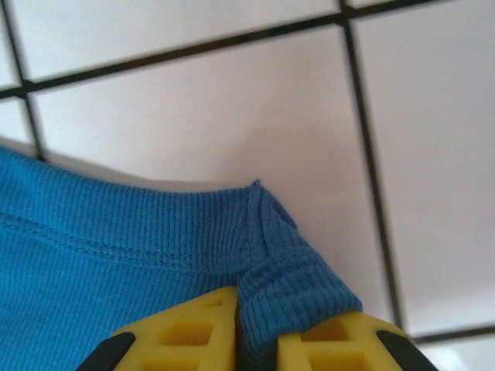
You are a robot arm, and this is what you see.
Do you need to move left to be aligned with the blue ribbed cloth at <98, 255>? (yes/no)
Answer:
Yes
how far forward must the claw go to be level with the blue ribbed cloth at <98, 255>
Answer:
~6 millimetres
